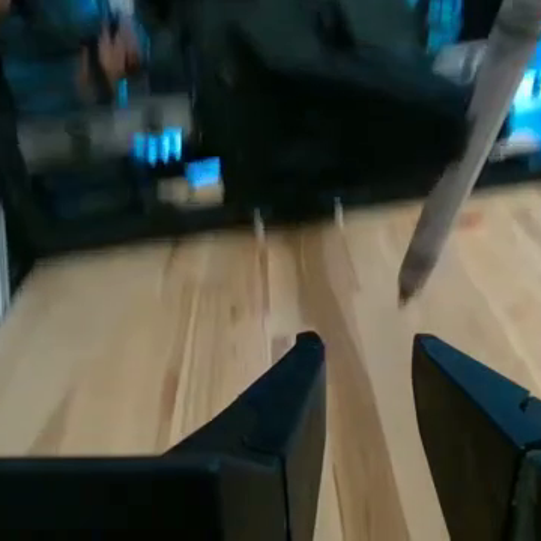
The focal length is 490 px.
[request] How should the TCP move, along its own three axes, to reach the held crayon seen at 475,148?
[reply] right by 2.0 centimeters, up by 4.4 centimeters, forward by 0.9 centimeters
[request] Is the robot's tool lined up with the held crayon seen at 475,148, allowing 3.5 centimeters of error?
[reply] no
